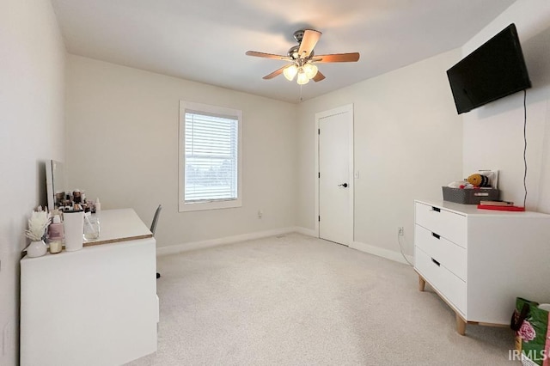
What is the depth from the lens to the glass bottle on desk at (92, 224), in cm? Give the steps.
Edge pixels: (90, 211), (89, 241)
Real span across the line of sight ≈ 19.3 cm
Span in the image = √((90 - 89)² + (241 - 211)²) = 30 px
Focal length ≈ 240 px
Distance = focal length × real span / span in the image = 240 × 19.3 / 30 = 154.4 cm
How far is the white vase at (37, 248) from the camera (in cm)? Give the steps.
Edge pixels: (25, 249), (47, 249)
Real span across the line of sight ≈ 11.2 cm
Span in the image = 47 - 25 = 22 px
Distance = focal length × real span / span in the image = 240 × 11.2 / 22 = 122.2 cm
